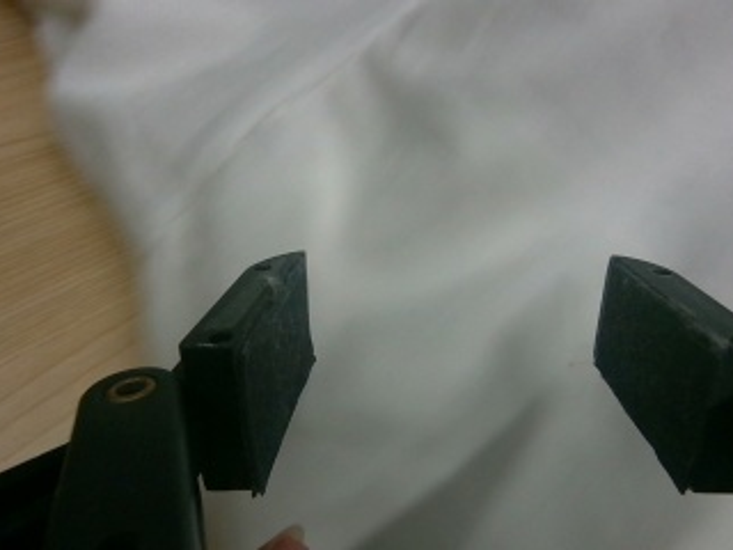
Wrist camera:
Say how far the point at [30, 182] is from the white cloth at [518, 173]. about 7.3 inches
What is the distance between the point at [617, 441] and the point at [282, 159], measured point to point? about 6.2 inches
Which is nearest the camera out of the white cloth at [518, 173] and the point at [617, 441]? the point at [617, 441]
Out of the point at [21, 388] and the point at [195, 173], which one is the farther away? the point at [195, 173]
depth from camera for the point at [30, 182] about 7.3 inches
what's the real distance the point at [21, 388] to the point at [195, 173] about 3.6 inches
